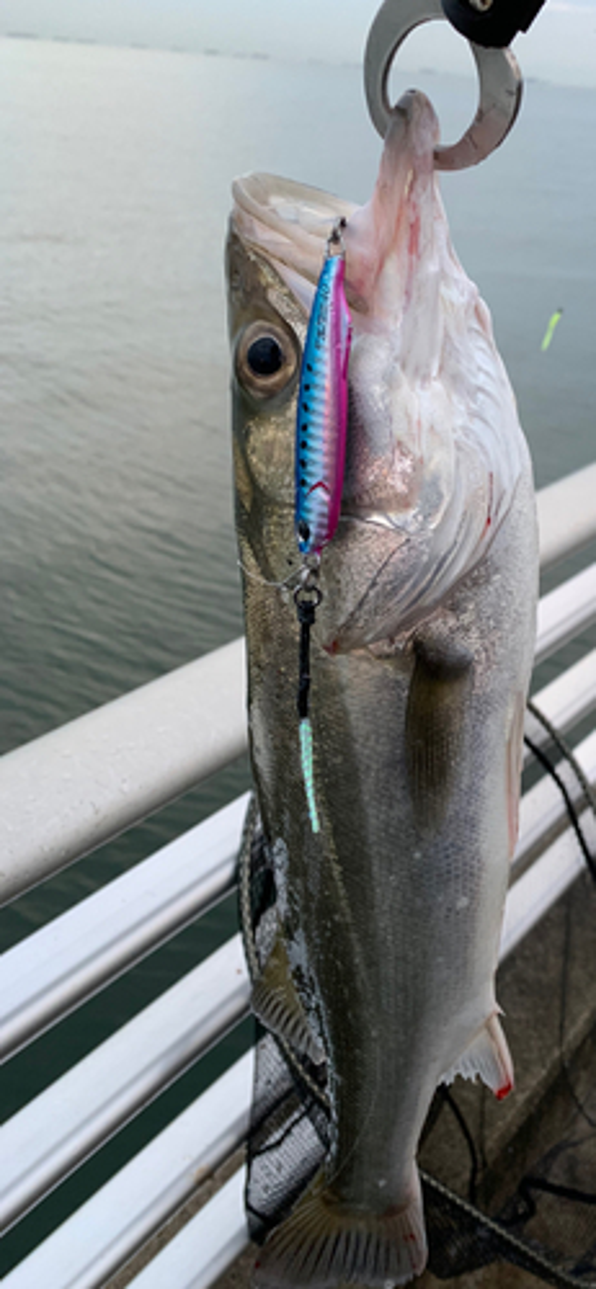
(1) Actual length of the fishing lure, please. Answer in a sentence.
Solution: Judging from the image, the fishing lure is about 143 millimeters long.
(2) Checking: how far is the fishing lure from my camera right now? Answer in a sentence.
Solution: Looking through the camera, the fishing lure is about 343 millimeters away.
